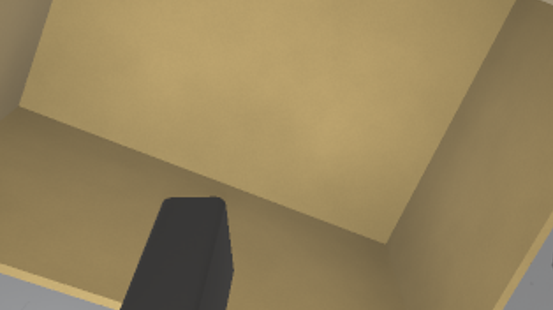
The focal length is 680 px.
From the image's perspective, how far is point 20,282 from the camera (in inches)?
10.34

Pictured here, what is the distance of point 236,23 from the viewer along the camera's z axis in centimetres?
22.4

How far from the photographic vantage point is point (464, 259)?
0.19m

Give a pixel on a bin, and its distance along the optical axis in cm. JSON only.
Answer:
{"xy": [247, 90], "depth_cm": 23.3}

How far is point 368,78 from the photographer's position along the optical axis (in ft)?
0.76

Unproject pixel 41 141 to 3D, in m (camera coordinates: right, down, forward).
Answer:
(-0.072, -0.004, 0.218)

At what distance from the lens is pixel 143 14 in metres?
0.22

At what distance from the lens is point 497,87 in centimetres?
20.9

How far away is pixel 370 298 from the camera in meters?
0.21

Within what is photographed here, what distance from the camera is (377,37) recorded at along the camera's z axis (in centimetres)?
22.6
